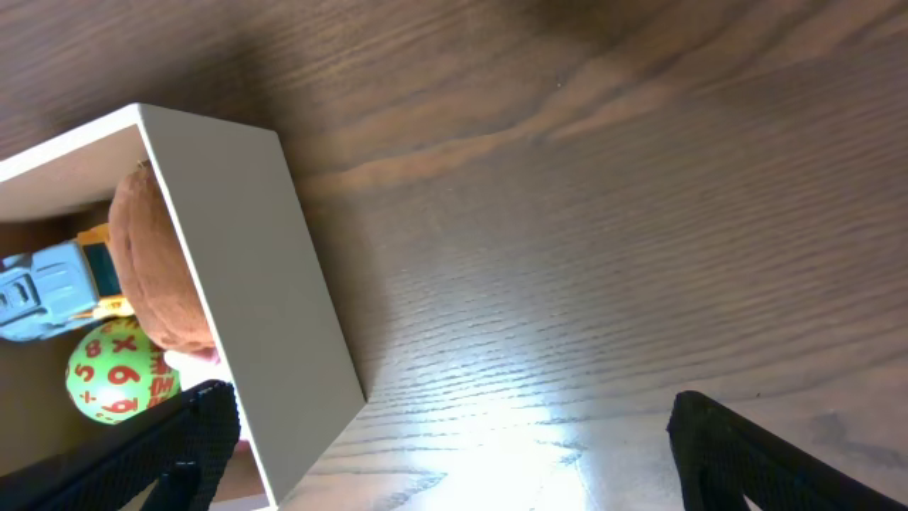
[request] Tell the distance of the fingers tips to the ball.
[reply] 26.4 cm.
